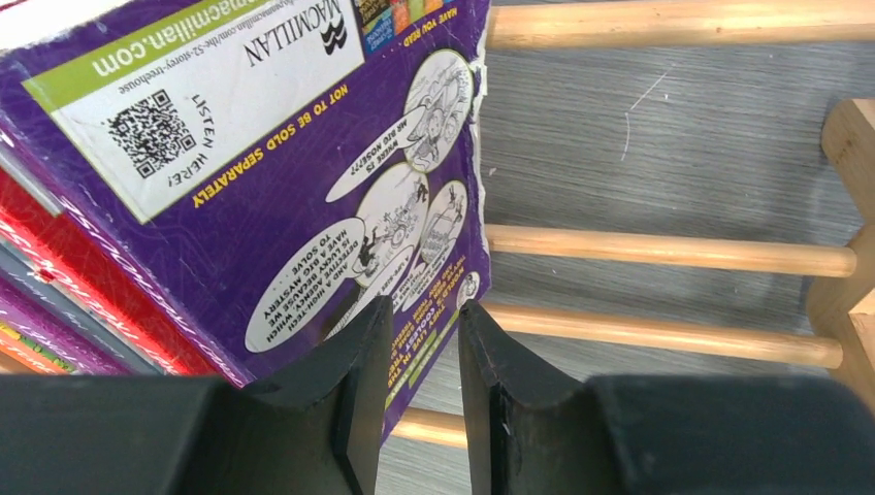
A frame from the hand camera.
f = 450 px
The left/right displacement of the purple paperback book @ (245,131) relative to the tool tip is 3.9 cm left.
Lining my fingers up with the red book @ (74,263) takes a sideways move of 7.3 cm left.
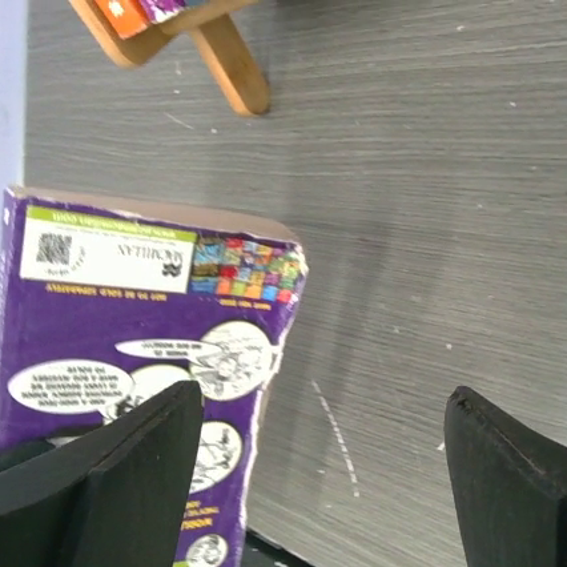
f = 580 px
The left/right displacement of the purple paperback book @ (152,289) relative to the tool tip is 7.4 cm left.
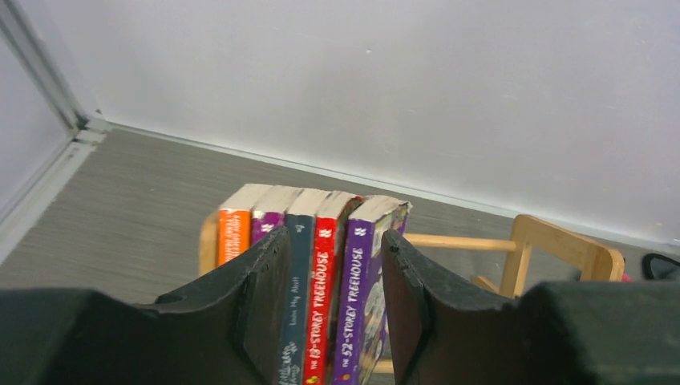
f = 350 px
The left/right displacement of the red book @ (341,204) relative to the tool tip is 0.4 cm right.
